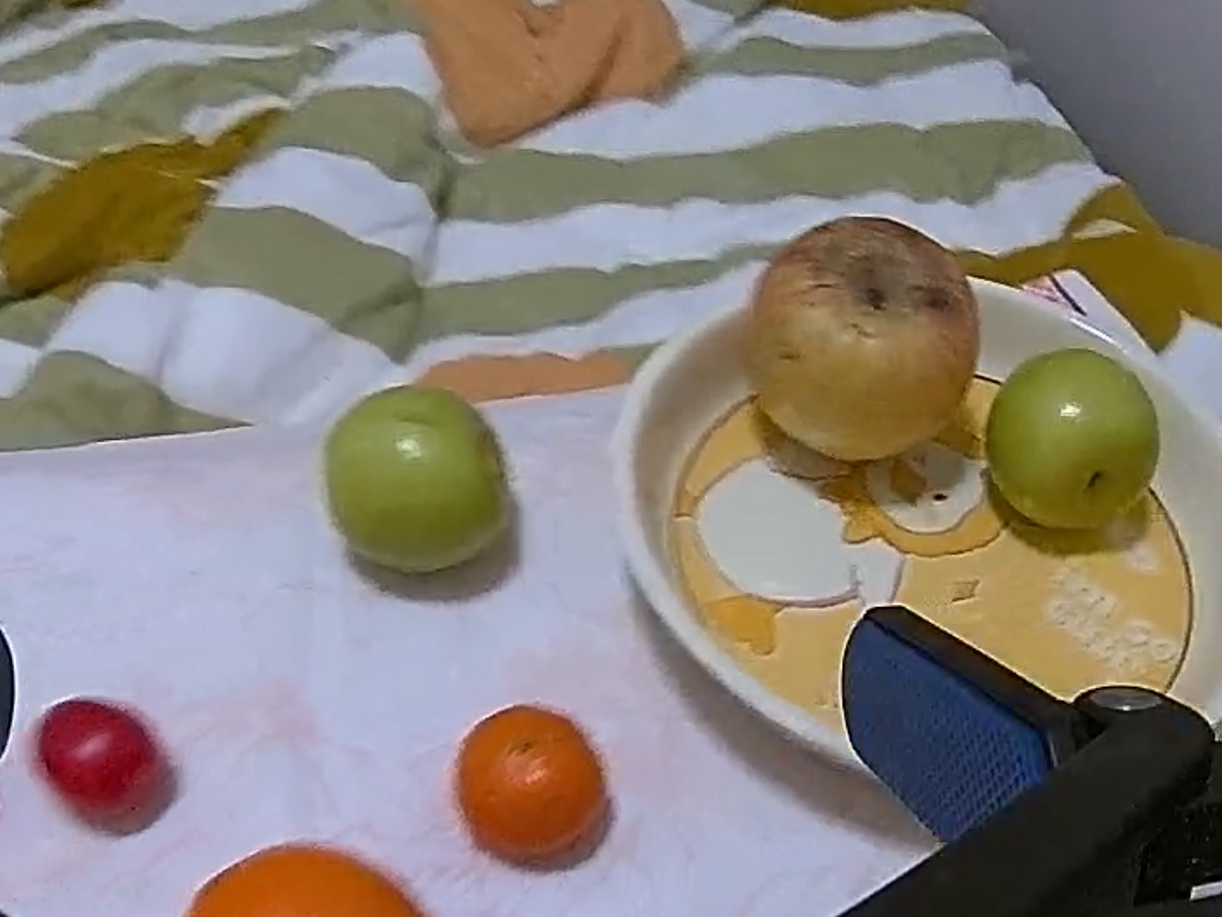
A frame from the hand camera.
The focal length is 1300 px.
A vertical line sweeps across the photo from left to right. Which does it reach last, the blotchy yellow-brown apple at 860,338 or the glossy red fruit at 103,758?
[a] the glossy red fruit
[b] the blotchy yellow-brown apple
b
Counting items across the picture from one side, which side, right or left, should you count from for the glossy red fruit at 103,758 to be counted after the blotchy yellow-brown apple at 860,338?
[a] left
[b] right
b
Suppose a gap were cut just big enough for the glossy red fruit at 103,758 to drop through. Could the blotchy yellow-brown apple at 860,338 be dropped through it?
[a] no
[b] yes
a
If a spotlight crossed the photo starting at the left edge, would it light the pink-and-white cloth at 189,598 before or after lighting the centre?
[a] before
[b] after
a
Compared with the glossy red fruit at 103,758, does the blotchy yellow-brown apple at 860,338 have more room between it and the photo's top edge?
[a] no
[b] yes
a
